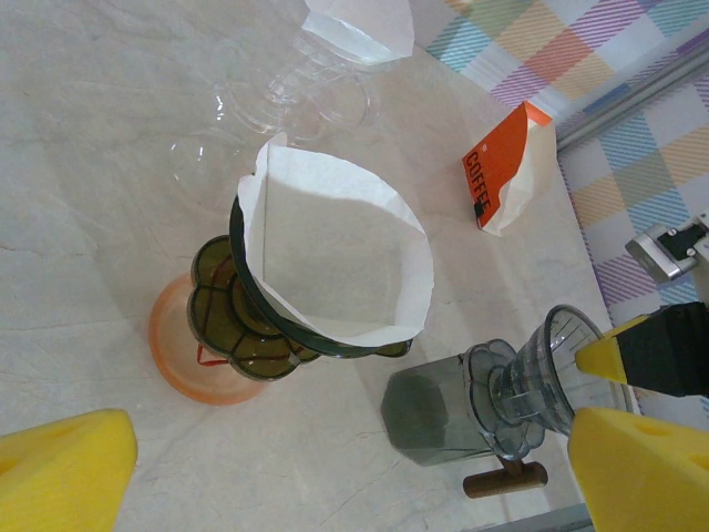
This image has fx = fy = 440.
Okay, pixel (448, 483) versus pixel (466, 283): which one's closer to the camera? Answer in a sentence.
Looking at pixel (448, 483) and pixel (466, 283), the camera sits closer to pixel (448, 483).
Checking: how far is the green dripper at (238, 305) from my camera right now? Answer in a sentence.
The depth of the green dripper at (238, 305) is 0.251 m.
Quick one: depth of the coffee filter at (334, 261)? Answer in a sentence.
In this image, the depth of the coffee filter at (334, 261) is roughly 0.246 m.
Looking at this photo, what's the depth of pixel (82, 395)? Answer in a sentence.
The camera sees pixel (82, 395) at a depth of 0.267 m.
what depth is pixel (182, 178) at
Answer in a sentence.
The camera is separated from pixel (182, 178) by 0.367 m.
Determine the distance from the coffee filter at (334, 261) to pixel (356, 94). Answer in a sentence.
The vector from the coffee filter at (334, 261) to pixel (356, 94) has a length of 0.390 m.
How far is pixel (129, 444) from me, looking through this camera? Answer in a sentence.
The estimated depth of pixel (129, 444) from the camera is 0.092 m.
